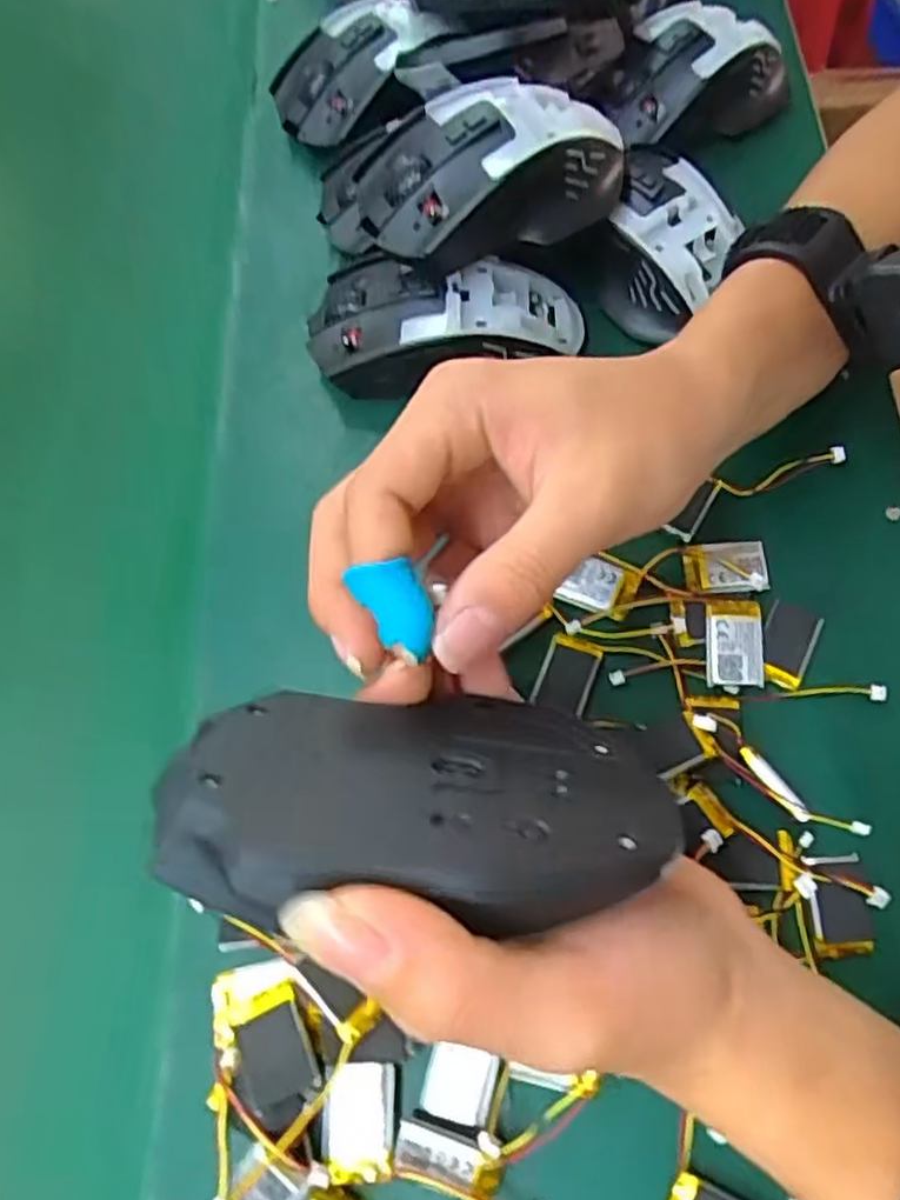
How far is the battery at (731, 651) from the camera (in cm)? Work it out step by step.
Opposite edges: (732, 599), (736, 692)
True span ≈ 3.4 cm
Apparent span = √((736 - 732)² + (692 - 599)²) = 93 px
Focal length ≈ 800 px
Distance = focal length · true span / apparent span = 800 · 3.4 / 93 = 29.2 cm
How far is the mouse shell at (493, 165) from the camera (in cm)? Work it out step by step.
Opposite edges: (327, 227), (625, 149)
True span ≈ 12.8 cm
Apparent span = √((625 - 327)² + (227 - 149)²) = 308 px
Distance = focal length · true span / apparent span = 800 · 12.8 / 308 = 33.2 cm
